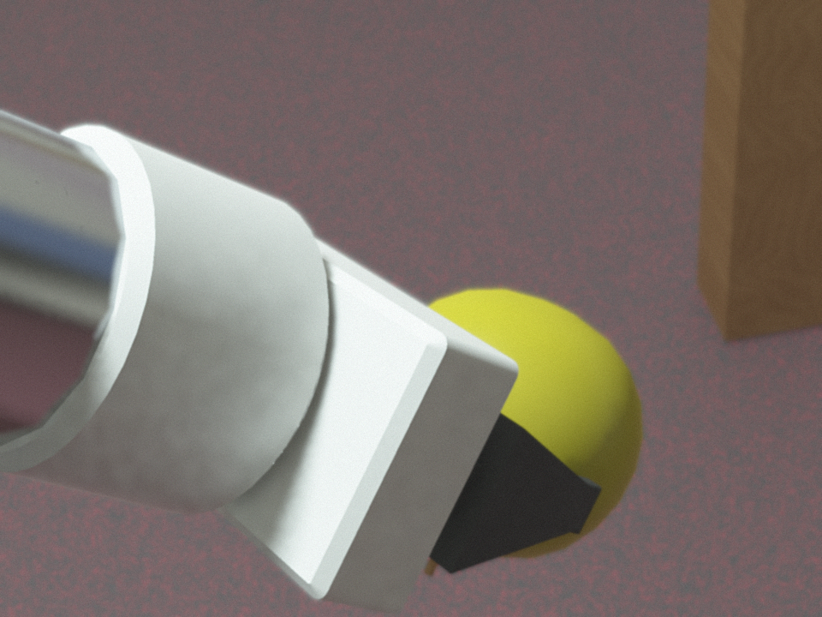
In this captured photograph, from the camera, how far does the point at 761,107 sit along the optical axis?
1.547 m

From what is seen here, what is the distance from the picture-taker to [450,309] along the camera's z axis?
389 millimetres

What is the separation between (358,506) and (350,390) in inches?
0.87

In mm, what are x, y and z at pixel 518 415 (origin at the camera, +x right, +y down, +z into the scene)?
(23, 23, 371)

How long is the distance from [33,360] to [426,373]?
69 mm

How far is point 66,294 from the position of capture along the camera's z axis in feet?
0.945

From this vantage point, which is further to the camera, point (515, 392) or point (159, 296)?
point (515, 392)

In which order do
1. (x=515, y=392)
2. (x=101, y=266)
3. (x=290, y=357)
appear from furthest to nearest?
(x=515, y=392) > (x=290, y=357) > (x=101, y=266)

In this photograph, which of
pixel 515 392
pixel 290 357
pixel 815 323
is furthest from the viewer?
pixel 815 323

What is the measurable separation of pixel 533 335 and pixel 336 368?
70mm

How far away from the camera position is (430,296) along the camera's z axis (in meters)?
1.815

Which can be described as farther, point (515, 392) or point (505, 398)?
point (515, 392)

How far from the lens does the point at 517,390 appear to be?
0.371m

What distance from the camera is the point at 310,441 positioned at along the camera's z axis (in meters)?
0.323

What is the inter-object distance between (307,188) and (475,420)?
1.673 m

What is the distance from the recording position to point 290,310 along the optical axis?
0.317 m

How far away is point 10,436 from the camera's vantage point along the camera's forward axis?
0.998ft

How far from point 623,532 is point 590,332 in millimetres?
1178

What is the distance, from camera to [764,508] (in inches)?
61.16

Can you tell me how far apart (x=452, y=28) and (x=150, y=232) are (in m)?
1.961

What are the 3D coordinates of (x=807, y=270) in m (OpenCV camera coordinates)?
(0.387, -0.037, 1.682)

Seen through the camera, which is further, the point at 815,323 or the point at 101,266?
the point at 815,323

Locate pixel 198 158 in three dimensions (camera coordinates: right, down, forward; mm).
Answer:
(-252, -177, 2041)
